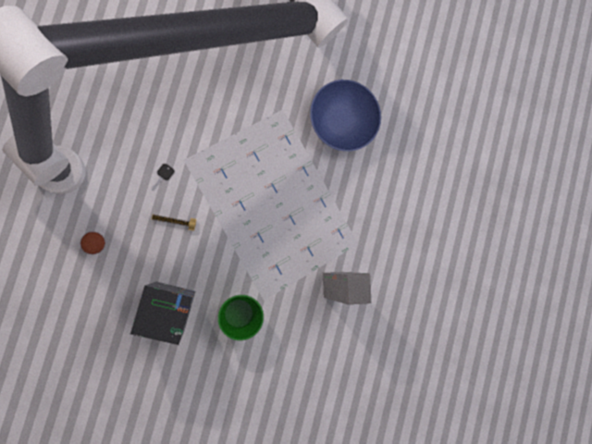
- Say whether the cup @ (x=240, y=317) is located less than 60 in from the camera that shot this. Answer yes or no.
- Yes
- What distance separates the bolt @ (x=176, y=221) from the camera? No need to be exact.
- 40 in
- How far apart are the spot at pixel (x=421, y=141) and the cup @ (x=240, y=317) in real space, point to point? No need to be exact.
- 19 in
- Camera-to-ball @ (x=92, y=242) range? No need to be exact.
- 38 in
- Estimate the camera's range to the spot at pixel (x=421, y=141). No need to be exact.
- 43 in
- In three-dimensional space, how far apart are the spot at pixel (x=310, y=169) and the bolt @ (x=176, y=221)? No need to be exact.
- 11 in
